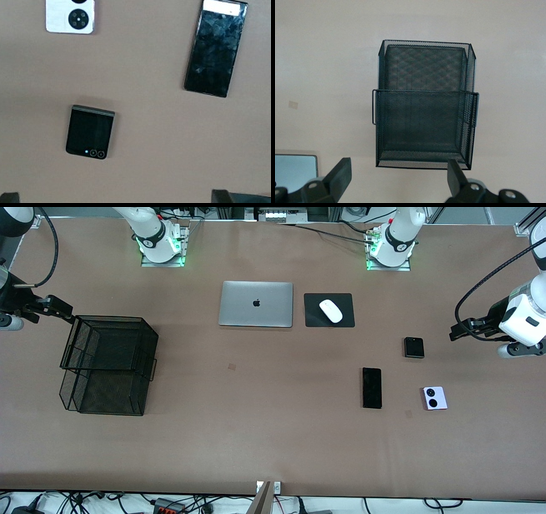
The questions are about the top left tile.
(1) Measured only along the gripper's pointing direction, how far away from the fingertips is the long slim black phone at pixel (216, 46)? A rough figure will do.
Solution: Approximately 37 centimetres
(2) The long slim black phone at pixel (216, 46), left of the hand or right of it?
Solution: Right
